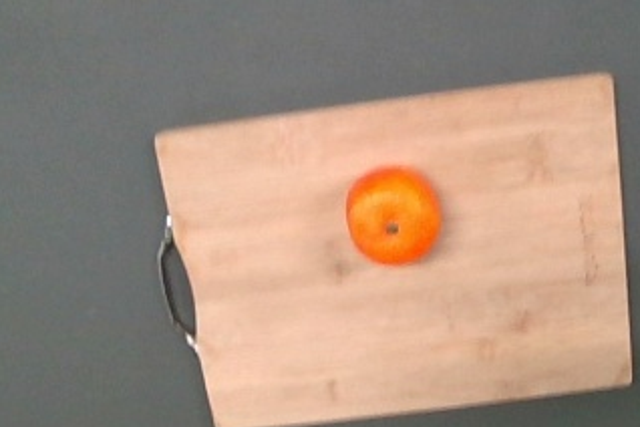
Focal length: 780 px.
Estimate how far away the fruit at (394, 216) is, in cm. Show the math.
True span ≈ 6.7 cm
Endpoints: (394, 166), (394, 264)
Span in pixels = 264 − 166 = 98 px
Distance from the camera = focal length × true span / span in pixels = 780 × 6.7 / 98 = 53.3 cm
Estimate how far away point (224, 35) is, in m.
0.554
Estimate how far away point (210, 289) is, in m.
0.586
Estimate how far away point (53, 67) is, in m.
0.559
